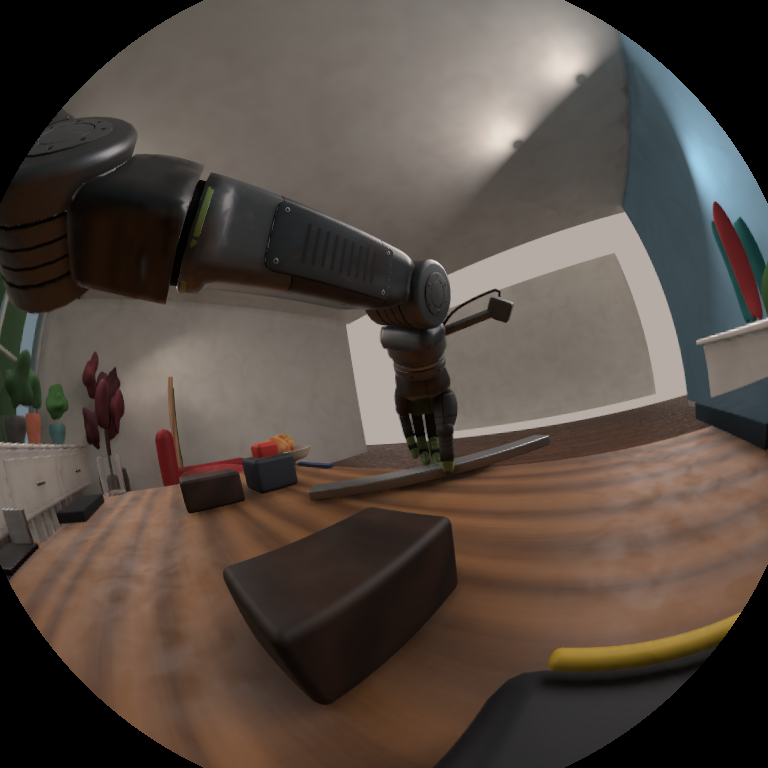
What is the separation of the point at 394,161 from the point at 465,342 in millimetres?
4931

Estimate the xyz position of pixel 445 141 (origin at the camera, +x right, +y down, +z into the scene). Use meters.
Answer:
(0.578, -2.281, 1.585)

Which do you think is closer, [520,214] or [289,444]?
[289,444]

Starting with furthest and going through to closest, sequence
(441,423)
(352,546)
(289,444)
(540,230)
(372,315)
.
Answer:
1. (540,230)
2. (289,444)
3. (441,423)
4. (372,315)
5. (352,546)

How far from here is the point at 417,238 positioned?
10.661 ft

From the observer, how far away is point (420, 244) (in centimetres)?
341.1

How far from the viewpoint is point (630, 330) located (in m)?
3.531

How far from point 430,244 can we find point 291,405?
3698 mm

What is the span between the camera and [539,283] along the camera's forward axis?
4847mm

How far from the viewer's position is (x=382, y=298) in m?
0.182

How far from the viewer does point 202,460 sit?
3134 millimetres

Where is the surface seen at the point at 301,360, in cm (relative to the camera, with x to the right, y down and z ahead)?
(-166.4, -47.4, 496.4)

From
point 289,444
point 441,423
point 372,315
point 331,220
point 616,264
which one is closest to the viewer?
point 331,220

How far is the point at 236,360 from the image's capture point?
391.4 cm

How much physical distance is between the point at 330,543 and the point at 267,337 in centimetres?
496.8

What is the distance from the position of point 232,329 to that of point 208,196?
4.738 metres

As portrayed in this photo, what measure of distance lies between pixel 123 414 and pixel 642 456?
4249mm

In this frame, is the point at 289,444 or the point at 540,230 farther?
the point at 540,230

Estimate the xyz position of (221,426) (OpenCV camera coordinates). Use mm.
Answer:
(-2614, 684, 3505)

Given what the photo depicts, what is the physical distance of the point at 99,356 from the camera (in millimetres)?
2042

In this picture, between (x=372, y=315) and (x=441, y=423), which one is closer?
(x=372, y=315)

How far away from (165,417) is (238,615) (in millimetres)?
4201

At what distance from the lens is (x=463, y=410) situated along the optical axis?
6.324 m
